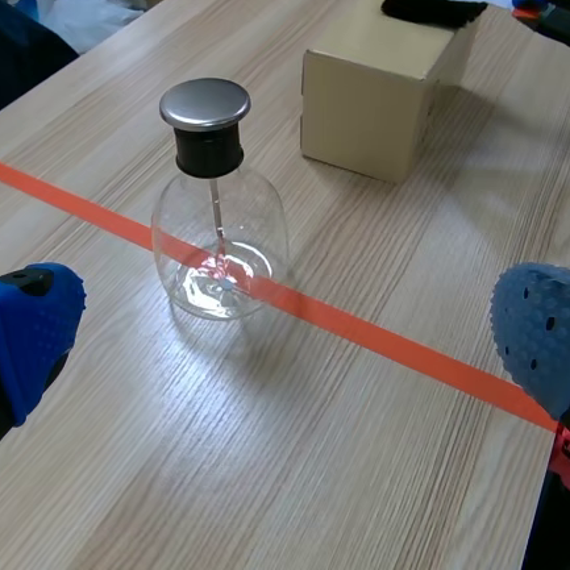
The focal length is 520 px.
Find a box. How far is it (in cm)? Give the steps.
Position in the image: (377, 69)
Edges: (316, 42), (432, 106)
Size in the image = sqrt((432 - 316)^2 + (106 - 42)^2) = 132 px
Actual size: about 10.6 cm
Distance from the camera = focal length * actual size / size in the image = 520 * 10.6 / 132 = 41.8 cm
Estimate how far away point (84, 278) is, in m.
0.404
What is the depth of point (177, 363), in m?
0.350
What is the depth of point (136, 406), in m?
0.332
